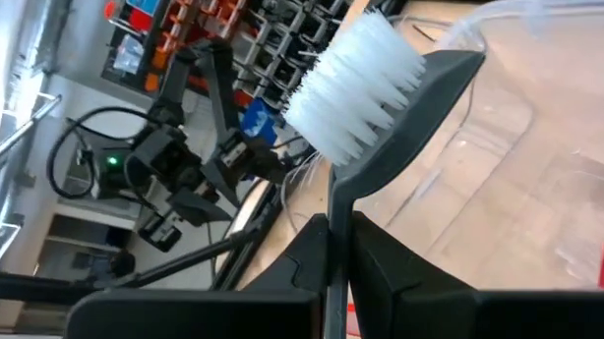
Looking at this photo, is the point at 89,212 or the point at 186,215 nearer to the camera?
the point at 186,215

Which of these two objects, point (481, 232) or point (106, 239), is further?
point (106, 239)

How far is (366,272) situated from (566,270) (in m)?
0.238

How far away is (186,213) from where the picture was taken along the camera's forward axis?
0.386 metres

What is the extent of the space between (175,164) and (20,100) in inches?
185.17

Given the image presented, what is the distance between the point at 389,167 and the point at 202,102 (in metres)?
2.616

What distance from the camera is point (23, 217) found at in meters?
4.183

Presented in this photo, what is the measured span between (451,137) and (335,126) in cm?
30.3

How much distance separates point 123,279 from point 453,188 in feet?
1.974

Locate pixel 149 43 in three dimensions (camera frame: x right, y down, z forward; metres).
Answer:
(-0.908, -0.748, 1.879)

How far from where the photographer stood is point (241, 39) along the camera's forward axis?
1.931 m

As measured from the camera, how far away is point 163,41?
1.876m

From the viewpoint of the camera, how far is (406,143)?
0.086m

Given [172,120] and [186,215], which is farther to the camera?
[172,120]

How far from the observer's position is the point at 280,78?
208.0 cm

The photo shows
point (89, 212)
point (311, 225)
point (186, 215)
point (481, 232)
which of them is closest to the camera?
point (311, 225)

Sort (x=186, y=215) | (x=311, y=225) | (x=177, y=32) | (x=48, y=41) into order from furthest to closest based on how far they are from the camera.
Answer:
(x=48, y=41) → (x=177, y=32) → (x=186, y=215) → (x=311, y=225)

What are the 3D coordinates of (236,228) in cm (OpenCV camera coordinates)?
(-15.8, 14.2, 76.6)

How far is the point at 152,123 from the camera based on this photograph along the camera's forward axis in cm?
44.1

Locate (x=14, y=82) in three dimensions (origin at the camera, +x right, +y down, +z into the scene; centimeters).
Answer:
(-332.8, -101.3, 365.0)

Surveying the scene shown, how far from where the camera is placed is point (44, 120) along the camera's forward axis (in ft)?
13.573

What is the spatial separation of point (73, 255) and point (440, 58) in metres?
5.492

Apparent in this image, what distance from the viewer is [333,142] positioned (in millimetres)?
93
